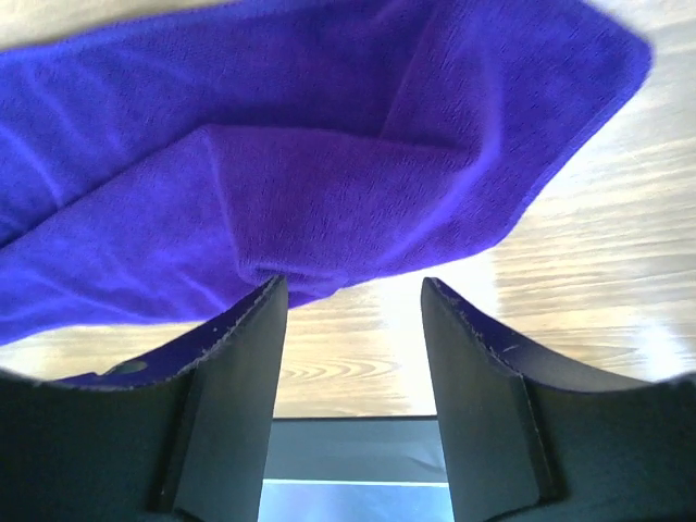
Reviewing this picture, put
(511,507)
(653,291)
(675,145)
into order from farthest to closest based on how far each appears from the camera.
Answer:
(653,291) > (675,145) > (511,507)

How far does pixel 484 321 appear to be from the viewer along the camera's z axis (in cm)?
9.8

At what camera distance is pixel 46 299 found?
0.29 metres

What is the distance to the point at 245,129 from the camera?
20.6cm

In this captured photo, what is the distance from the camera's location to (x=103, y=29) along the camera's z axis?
18.4cm

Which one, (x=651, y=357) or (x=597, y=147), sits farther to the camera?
(x=651, y=357)

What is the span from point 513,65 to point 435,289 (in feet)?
0.37

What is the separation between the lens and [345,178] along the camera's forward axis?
203mm

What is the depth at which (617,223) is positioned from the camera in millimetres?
214

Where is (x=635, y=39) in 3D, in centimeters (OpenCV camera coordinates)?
(11.1, -8.8, 16.6)

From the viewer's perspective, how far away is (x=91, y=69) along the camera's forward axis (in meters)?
0.20

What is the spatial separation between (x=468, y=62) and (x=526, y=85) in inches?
1.15

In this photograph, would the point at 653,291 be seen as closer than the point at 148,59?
No

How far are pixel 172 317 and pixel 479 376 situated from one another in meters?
0.26

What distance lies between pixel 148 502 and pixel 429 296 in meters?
0.09

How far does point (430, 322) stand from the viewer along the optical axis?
0.13 m

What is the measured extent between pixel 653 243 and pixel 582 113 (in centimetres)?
8.5

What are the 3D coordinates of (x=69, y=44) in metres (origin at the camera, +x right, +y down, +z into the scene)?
(-0.129, -0.100, 0.190)

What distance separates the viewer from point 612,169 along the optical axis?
0.648 ft

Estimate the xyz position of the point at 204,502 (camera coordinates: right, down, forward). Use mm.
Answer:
(-28, 45, 79)

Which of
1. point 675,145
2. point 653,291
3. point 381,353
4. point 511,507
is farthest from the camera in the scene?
point 381,353

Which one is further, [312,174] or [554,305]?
[554,305]

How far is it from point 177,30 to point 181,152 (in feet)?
0.18
